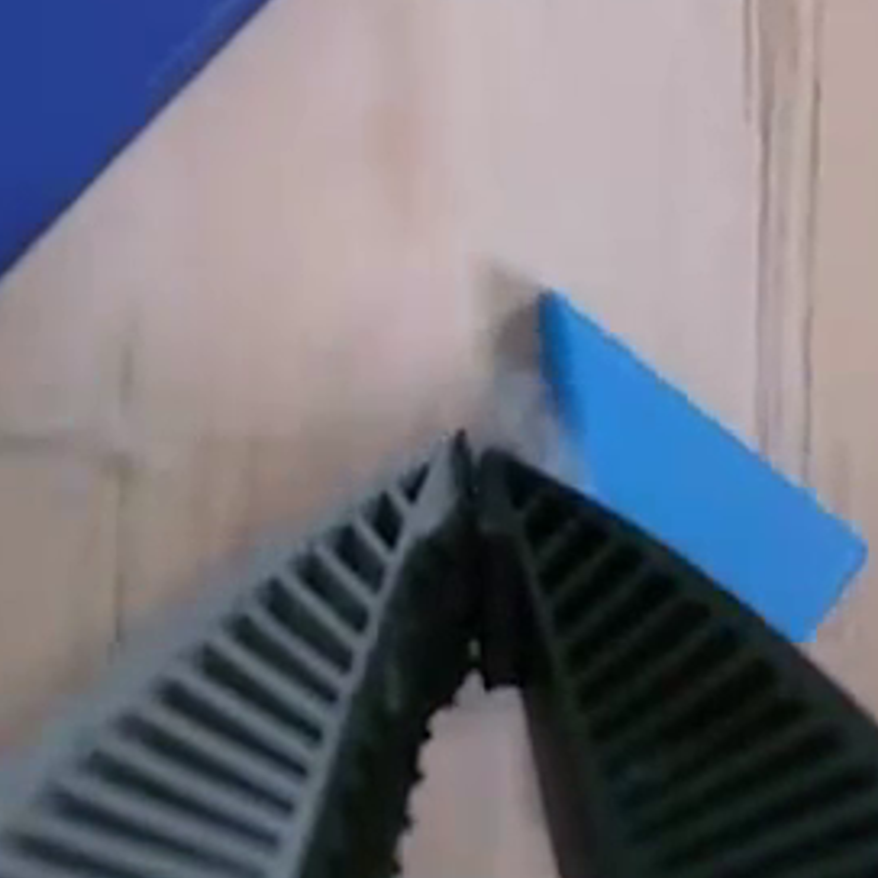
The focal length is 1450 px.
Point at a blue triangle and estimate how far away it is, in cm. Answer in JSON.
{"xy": [663, 463], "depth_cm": 12.3}
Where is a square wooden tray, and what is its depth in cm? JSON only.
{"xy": [756, 20], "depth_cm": 12.6}
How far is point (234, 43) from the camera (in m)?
0.119
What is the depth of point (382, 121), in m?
0.121
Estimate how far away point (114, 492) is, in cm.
11.9
